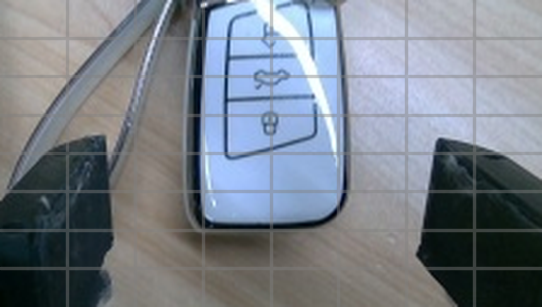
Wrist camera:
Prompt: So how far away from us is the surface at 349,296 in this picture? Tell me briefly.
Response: Its depth is about 14.5 cm.

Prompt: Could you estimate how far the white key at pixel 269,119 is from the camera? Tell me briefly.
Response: Roughly 12.6 cm.

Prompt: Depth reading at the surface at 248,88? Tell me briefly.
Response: The camera is 12.6 cm from the surface at 248,88.

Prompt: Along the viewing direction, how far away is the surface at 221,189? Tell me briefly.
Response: 12.4 cm or so.

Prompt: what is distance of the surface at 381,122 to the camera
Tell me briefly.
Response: Its depth is about 15.1 cm.

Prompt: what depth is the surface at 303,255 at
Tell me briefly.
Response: It's about 14.4 cm away.

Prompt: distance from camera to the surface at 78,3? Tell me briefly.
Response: The depth is 13.6 cm.

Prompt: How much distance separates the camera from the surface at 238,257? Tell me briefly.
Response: The camera is 14.0 cm from the surface at 238,257.

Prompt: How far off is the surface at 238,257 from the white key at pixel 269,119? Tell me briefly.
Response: Approximately 3.9 cm.

